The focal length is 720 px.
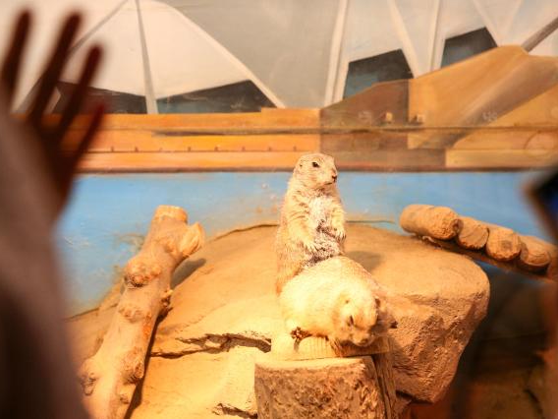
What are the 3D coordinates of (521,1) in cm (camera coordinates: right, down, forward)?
(215, -185, 637)

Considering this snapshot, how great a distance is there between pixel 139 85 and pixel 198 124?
61cm

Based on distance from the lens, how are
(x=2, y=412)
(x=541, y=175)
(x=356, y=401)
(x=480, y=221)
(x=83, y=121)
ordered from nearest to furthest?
(x=2, y=412) → (x=541, y=175) → (x=83, y=121) → (x=356, y=401) → (x=480, y=221)

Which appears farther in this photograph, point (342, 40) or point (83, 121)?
point (342, 40)

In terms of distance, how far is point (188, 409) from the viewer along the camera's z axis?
4.77 m

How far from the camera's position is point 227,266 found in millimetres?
5904

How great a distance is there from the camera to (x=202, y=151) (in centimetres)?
639

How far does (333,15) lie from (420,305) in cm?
302

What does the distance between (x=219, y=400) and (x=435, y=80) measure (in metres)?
3.49

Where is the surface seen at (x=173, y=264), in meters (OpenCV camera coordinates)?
(-0.82, 0.42, 5.61)

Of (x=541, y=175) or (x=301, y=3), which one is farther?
(x=301, y=3)

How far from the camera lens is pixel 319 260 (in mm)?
4476

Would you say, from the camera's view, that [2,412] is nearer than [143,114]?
Yes

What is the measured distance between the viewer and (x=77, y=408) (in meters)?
0.75

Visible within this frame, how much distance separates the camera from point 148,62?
6339 mm

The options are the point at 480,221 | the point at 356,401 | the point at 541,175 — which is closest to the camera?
the point at 541,175

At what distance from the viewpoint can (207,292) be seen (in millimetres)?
5597

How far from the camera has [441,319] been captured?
460cm

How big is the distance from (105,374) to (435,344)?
83.2 inches

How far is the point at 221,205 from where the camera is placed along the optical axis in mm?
6429

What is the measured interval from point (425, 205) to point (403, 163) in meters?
0.48

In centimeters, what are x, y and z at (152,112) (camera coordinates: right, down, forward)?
(-111, -85, 639)

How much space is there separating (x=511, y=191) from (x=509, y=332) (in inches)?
56.1
